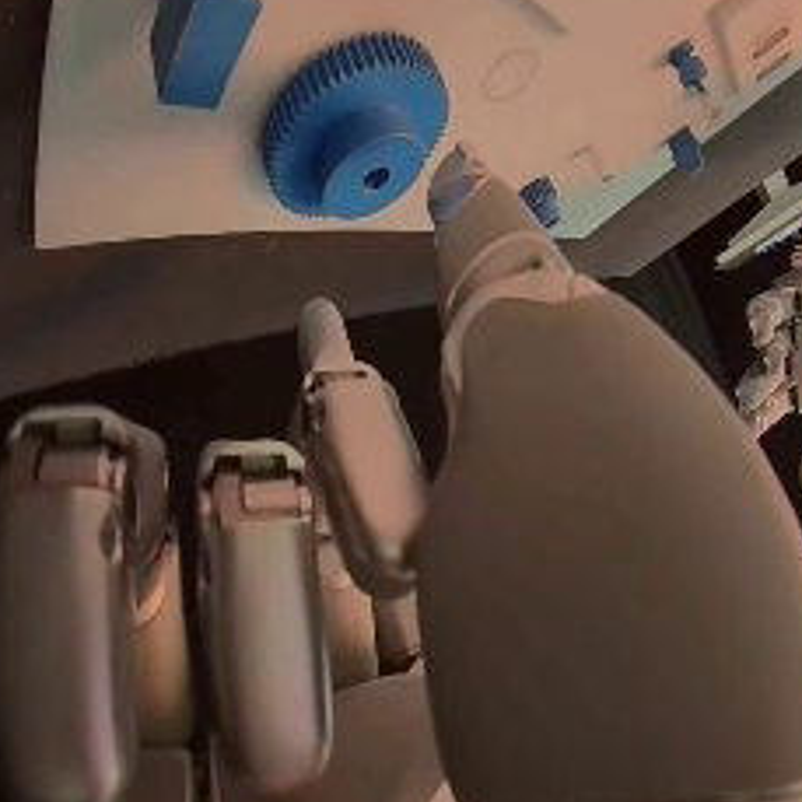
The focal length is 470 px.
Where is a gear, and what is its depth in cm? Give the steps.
Position in the image: (351, 127)
Edges: (299, 216), (405, 39)
Apparent size = √((405 - 299)² + (216 - 39)²) = 206 px
Actual size ≈ 5.7 cm
Distance from the camera = focal length × actual size / apparent size = 470 × 5.7 / 206 = 13.0 cm
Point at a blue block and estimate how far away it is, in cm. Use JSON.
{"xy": [201, 8], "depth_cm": 6.4}
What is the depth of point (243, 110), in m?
0.121
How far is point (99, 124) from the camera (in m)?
0.097
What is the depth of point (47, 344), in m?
0.164
